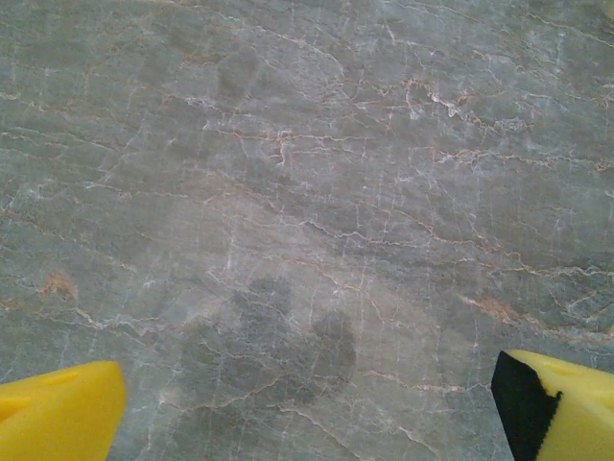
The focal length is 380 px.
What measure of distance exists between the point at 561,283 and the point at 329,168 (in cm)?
15.4

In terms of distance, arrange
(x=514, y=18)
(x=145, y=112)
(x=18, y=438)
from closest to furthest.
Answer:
(x=18, y=438) < (x=145, y=112) < (x=514, y=18)

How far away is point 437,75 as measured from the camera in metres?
0.238

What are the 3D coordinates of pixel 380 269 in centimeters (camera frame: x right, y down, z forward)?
(4.4, 2.1, 21.2)

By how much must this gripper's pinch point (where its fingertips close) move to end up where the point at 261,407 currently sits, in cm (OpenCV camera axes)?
(-2.2, 5.6, 9.9)

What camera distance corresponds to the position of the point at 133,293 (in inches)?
7.73

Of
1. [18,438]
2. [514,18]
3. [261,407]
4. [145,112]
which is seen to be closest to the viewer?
[18,438]

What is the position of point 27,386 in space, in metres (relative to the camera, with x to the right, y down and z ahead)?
(-0.059, 0.033, 0.080)

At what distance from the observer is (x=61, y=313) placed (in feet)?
0.627

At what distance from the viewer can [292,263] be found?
207 mm

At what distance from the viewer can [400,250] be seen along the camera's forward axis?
0.215 m

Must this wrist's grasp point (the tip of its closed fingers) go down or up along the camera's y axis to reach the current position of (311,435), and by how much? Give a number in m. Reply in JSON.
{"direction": "down", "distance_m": 0.070}

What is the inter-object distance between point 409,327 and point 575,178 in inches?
5.70

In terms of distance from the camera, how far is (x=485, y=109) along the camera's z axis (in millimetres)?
237

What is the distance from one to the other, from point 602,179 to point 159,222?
27.2 cm

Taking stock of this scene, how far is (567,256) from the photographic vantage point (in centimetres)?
22.5

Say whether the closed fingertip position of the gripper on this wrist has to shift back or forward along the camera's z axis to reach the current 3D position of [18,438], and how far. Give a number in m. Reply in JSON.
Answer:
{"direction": "back", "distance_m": 0.026}

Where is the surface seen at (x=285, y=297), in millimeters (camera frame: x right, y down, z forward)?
(-9, 35, 204)

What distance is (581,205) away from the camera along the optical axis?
23.2 centimetres

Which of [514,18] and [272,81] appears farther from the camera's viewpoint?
[514,18]

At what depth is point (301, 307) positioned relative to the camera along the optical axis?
204mm

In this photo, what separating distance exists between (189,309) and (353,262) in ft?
0.302

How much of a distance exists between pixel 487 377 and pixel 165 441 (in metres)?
0.174

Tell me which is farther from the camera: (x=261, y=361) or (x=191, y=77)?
(x=191, y=77)

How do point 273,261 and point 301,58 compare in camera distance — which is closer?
point 273,261

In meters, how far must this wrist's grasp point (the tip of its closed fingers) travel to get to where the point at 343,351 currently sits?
0.115

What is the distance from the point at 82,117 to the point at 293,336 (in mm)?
169
